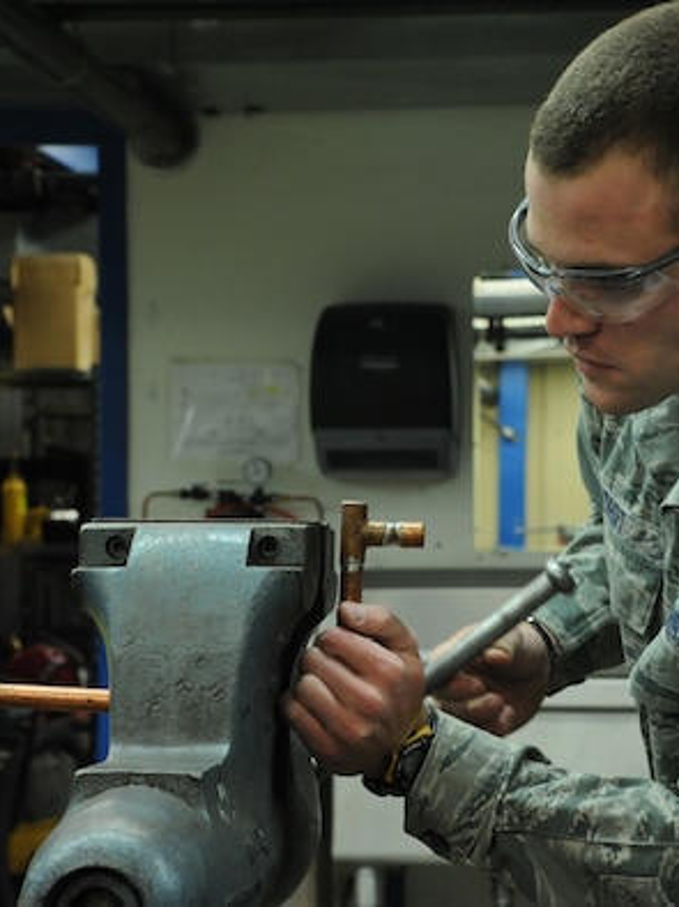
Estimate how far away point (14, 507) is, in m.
3.854
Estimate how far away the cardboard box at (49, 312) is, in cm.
327.0
